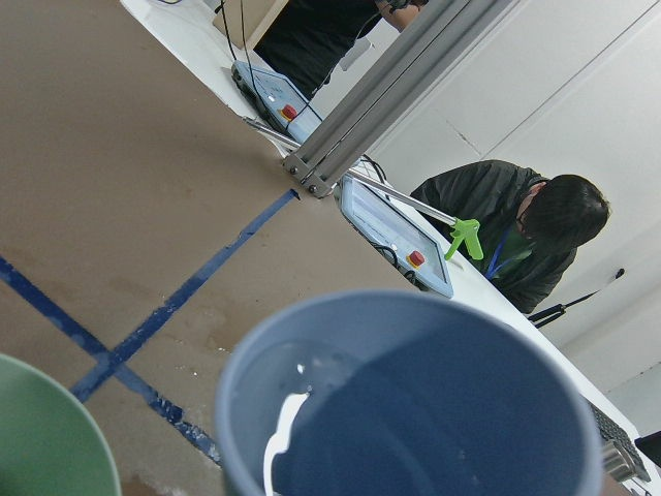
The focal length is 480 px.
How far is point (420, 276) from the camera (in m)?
0.899
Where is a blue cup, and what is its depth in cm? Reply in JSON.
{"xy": [313, 395], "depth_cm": 19.0}
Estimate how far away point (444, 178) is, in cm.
154.3
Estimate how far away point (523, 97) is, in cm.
224.0
